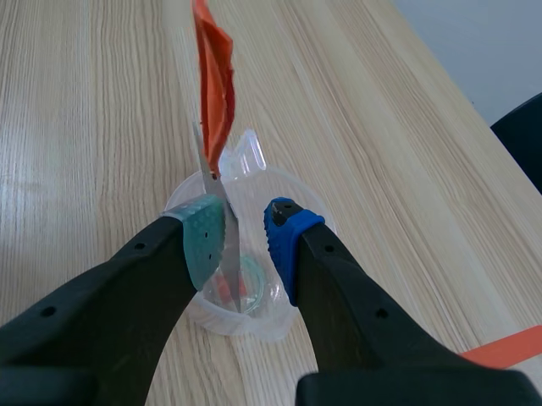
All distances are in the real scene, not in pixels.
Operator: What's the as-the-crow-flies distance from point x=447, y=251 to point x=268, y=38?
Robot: Around 33.3 centimetres.
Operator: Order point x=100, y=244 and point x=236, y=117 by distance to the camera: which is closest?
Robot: Point x=100, y=244 is nearer.
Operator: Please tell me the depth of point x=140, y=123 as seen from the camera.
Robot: Somewhere near 30.4 centimetres.
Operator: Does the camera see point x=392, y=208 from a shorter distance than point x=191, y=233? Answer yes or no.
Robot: No.
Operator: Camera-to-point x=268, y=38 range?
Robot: Around 42.9 centimetres.
